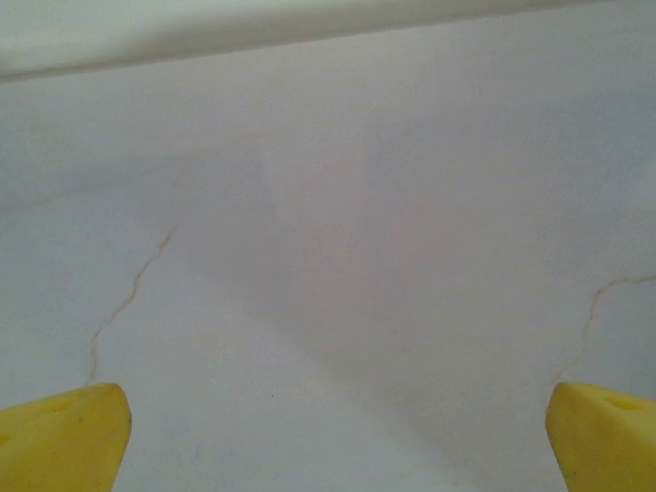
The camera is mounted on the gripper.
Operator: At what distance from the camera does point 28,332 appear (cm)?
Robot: 20.4 cm
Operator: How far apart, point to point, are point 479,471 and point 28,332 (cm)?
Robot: 21.1 cm
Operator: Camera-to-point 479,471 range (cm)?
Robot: 14.7 cm
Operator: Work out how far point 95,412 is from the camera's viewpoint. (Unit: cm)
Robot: 8.2 cm
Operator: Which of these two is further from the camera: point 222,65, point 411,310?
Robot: point 222,65
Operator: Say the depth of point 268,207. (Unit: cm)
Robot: 24.5 cm
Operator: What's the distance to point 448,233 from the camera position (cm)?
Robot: 21.9 cm
